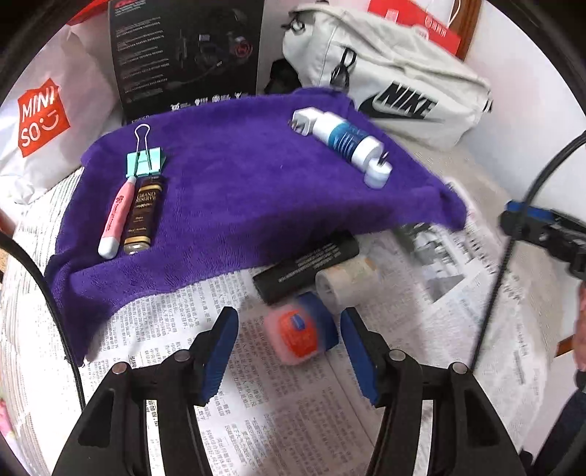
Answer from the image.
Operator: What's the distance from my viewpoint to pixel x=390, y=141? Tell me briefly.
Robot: The z-distance from the camera to pixel x=390, y=141 is 214 mm.
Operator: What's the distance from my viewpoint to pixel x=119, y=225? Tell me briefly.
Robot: The z-distance from the camera to pixel x=119, y=225 is 141 mm.
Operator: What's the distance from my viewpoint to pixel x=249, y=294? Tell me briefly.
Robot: The z-distance from the camera to pixel x=249, y=294 is 143 mm.
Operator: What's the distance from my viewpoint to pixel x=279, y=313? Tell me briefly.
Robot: The z-distance from the camera to pixel x=279, y=313 is 116 mm.
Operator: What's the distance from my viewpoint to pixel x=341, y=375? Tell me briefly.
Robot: The z-distance from the camera to pixel x=341, y=375 is 120 mm.
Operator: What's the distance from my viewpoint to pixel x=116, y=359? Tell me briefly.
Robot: The z-distance from the camera to pixel x=116, y=359 is 104 mm.
